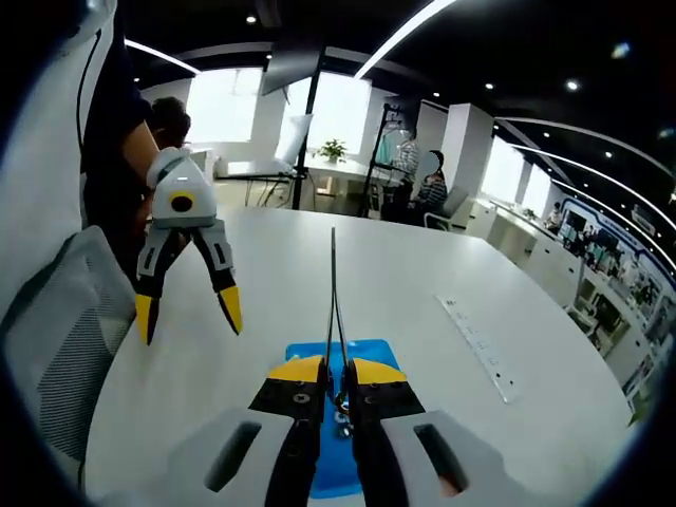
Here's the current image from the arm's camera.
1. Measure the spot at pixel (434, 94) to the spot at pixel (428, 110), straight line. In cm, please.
Straight line: 41 cm.
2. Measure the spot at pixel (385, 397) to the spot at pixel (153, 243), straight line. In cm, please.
Straight line: 25 cm.
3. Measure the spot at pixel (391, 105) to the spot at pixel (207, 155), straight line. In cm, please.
Straight line: 335 cm.
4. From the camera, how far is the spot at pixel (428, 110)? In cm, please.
I'd say 363 cm.
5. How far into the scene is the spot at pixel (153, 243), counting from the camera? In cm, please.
18 cm, roughly.
